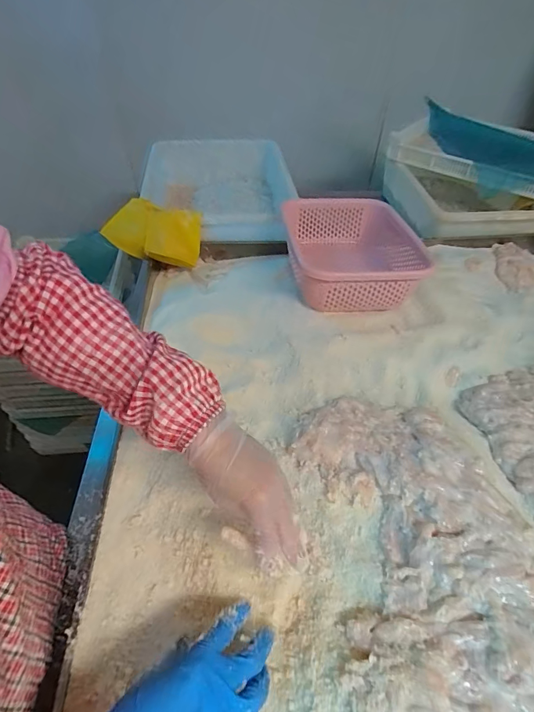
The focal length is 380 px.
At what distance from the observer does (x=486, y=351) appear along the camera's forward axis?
2.126ft

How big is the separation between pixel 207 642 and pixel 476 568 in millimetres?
281

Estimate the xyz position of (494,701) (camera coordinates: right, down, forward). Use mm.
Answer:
(196, 298, 327)

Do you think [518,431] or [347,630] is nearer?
[347,630]

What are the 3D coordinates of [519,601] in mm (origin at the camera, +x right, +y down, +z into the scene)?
(251, 244, 378)

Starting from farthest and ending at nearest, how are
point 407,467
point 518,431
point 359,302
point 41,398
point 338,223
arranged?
point 41,398 → point 338,223 → point 359,302 → point 518,431 → point 407,467

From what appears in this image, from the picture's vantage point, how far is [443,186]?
106.6 cm

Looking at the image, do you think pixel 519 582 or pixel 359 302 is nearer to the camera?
pixel 519 582

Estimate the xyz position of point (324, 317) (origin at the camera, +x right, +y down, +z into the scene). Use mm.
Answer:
(104, -69, 685)

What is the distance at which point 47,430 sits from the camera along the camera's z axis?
117.5 cm

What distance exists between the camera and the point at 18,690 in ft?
1.025

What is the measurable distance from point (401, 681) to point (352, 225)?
0.744 metres

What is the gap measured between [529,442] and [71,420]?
1163mm

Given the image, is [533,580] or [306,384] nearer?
[533,580]

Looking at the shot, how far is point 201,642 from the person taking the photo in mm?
328

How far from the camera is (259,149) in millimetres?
908

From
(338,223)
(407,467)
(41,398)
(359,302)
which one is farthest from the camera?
(41,398)

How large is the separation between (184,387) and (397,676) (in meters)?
0.317

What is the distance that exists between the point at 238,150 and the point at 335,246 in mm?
347

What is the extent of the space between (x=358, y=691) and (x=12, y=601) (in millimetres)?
301

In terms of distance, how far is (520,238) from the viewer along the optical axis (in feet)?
3.151

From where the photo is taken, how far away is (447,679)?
33.4cm

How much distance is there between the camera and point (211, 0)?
2.113 feet
